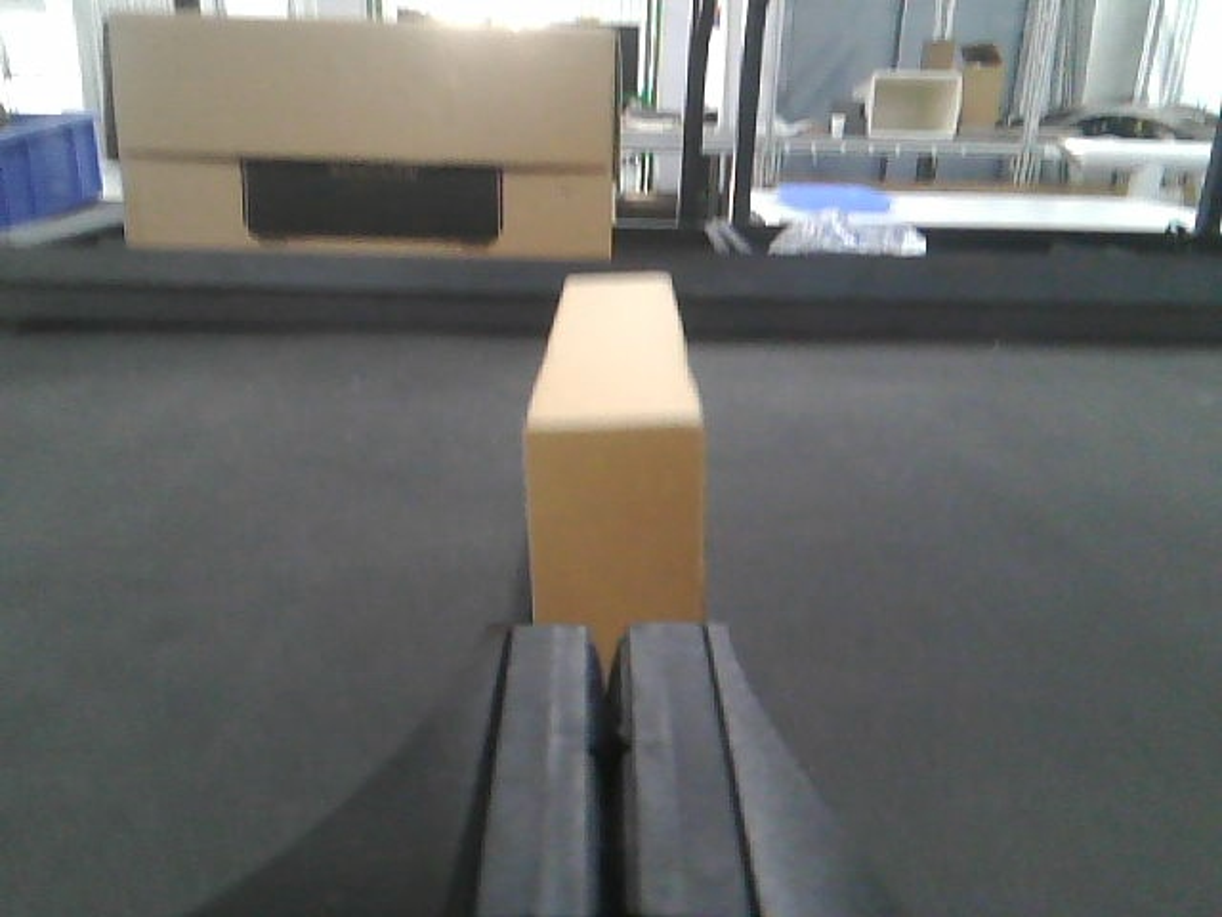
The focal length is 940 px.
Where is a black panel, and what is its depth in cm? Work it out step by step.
Pixel: (363, 172)
Endpoints: (242, 198), (500, 203)
Apparent size = √((500 - 242)² + (203 - 198)²) = 258 px
Actual size ≈ 25.1 cm
Distance from the camera = focal length × actual size / apparent size = 940 × 25.1 / 258 = 91.4 cm
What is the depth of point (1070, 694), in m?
0.403
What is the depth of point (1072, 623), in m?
0.456
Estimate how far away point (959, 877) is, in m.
0.308
